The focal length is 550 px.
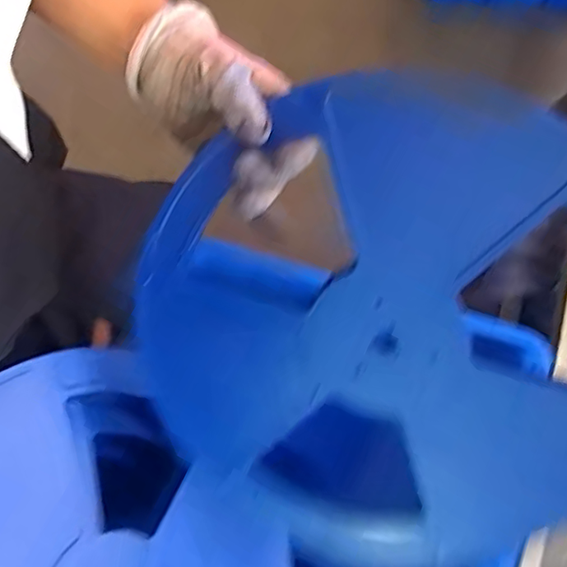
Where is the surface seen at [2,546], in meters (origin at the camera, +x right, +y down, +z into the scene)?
(-0.159, 0.144, 0.340)

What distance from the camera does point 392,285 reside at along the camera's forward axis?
342 millimetres

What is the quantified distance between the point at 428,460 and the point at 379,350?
7.6cm

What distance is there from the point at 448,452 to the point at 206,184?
0.225 m

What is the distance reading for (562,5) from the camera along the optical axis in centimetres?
125.6

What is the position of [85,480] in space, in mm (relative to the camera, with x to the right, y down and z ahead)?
(-130, 125, 389)

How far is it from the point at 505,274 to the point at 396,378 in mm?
891

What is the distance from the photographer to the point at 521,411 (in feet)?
1.156

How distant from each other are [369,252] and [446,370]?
8.5cm

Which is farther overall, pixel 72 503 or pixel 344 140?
pixel 72 503

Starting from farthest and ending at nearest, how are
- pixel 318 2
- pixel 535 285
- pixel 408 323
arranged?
1. pixel 318 2
2. pixel 535 285
3. pixel 408 323

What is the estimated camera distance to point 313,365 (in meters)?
0.376

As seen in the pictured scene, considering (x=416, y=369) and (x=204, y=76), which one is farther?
(x=416, y=369)

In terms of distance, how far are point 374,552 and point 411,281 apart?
0.636ft

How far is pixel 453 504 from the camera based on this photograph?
0.378m

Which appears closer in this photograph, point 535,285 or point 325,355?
point 325,355

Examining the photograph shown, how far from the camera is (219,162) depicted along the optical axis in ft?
1.093

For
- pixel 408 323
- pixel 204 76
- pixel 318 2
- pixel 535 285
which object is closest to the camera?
pixel 204 76

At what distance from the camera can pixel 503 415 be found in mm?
355

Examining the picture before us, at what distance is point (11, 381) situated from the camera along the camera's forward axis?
0.365 metres

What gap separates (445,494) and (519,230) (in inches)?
6.88

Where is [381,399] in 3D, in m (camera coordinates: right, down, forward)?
(0.061, 0.069, 0.364)

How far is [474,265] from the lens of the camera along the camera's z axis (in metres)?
0.325
